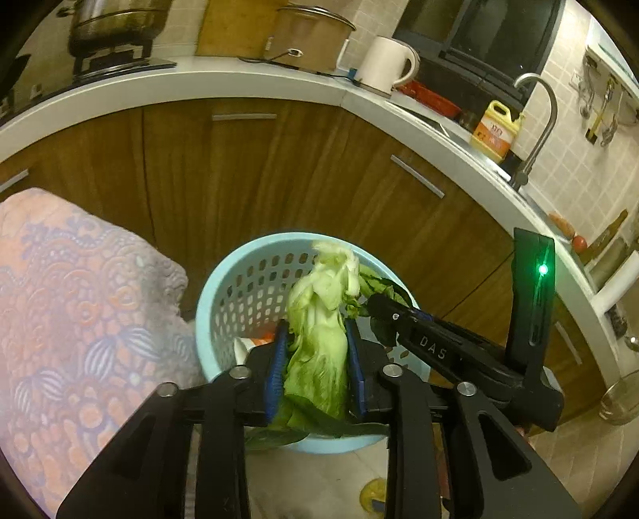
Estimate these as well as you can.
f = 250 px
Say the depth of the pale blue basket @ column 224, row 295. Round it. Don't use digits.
twenty-six centimetres
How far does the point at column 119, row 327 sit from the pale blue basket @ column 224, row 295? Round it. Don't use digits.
fourteen centimetres
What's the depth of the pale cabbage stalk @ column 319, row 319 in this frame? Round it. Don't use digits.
ten centimetres
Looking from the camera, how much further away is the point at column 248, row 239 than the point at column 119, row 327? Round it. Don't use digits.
fifty-eight centimetres
